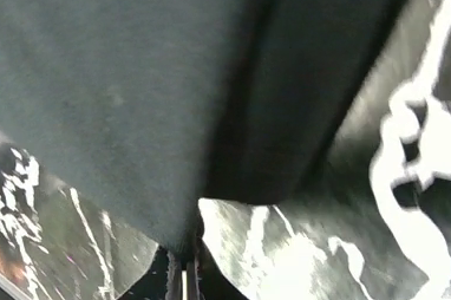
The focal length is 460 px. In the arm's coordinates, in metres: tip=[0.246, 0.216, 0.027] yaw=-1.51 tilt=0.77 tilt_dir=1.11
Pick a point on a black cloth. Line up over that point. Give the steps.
Black cloth: pixel (176, 50)
Spot straight below the gripper: (220, 220)
Gap right in the image ≈ -0.011 m
Gap up in the image ≈ 0.059 m
Image right, in the arm's axes = (cos(yaw), sin(yaw)) = (cos(-1.51), sin(-1.51)) = (0.061, -0.998)
Image up, in the arm's axes = (-sin(yaw), cos(yaw)) = (0.998, 0.061)
Move = gap right × image right + gap up × image up = -0.011 × (0.061, -0.998) + 0.059 × (0.998, 0.061) = (0.058, 0.015) m
Goal = tip + move = (0.246, 0.216) + (0.058, 0.015) = (0.304, 0.231) m
Length of the move = √(0.058² + 0.015²) = 0.060 m
Lined up before the move (within 0.02 m)? 0.060 ≥ 0.02, so no
